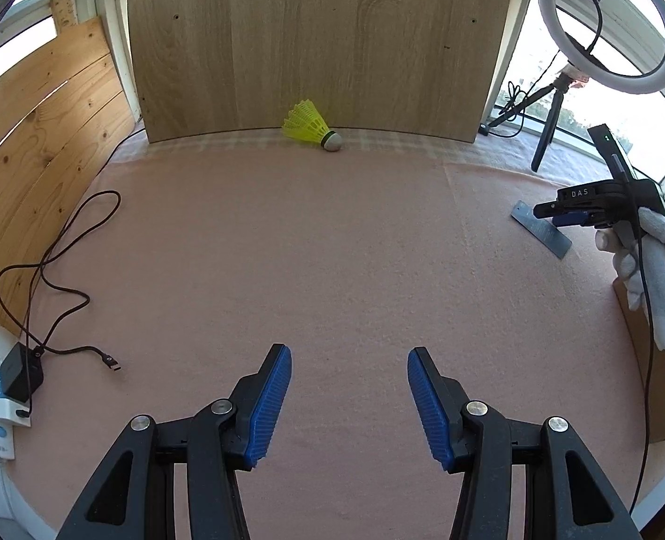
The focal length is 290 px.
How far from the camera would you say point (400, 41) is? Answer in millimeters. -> The camera is 290 millimeters from point (400, 41).
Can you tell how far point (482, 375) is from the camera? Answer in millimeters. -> Estimated at 211 millimeters.
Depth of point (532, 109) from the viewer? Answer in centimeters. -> It's 44.4 centimeters away.
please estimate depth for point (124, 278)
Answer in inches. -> Point (124, 278) sits about 9.9 inches away.
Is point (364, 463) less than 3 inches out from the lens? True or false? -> false
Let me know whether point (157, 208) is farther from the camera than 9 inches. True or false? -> true
